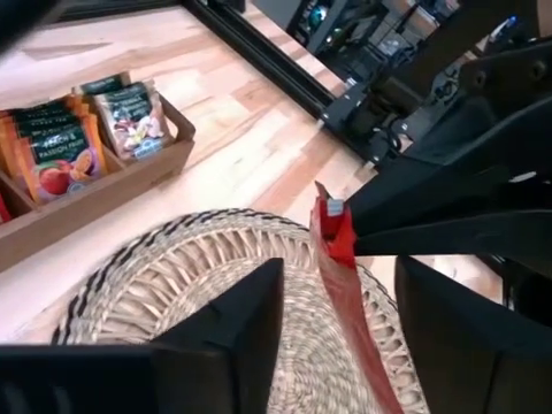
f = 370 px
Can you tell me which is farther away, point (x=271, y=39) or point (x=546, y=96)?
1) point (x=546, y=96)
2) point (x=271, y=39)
2)
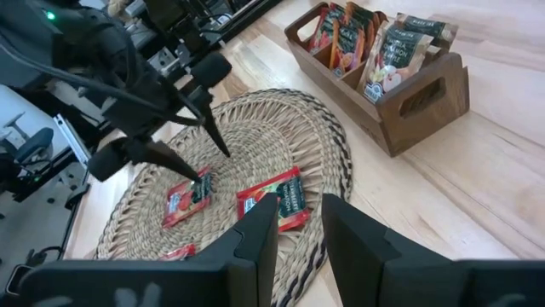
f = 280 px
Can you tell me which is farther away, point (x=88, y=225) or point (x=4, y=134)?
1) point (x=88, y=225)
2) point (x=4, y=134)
2)
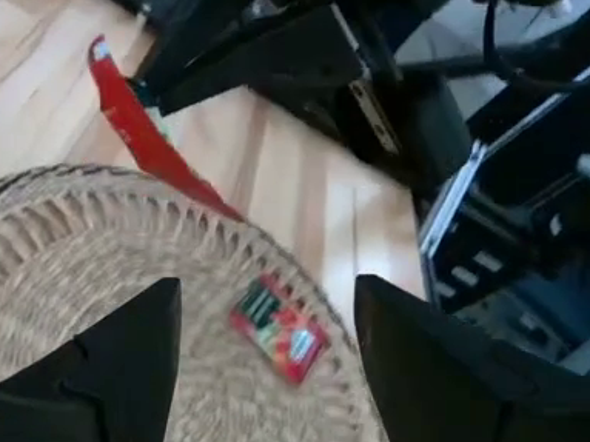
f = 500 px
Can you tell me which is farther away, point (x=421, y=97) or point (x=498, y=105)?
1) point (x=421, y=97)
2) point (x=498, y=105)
2)
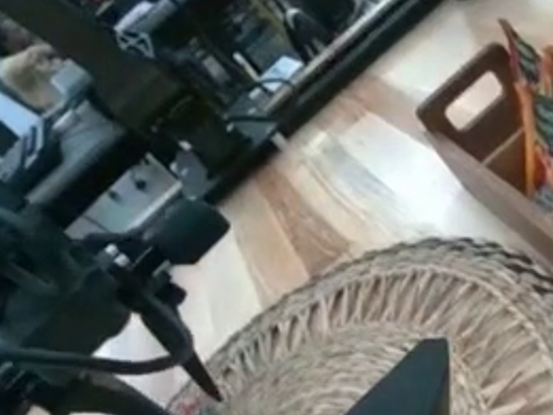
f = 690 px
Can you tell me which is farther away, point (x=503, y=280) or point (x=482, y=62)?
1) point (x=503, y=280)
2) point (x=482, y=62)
2)
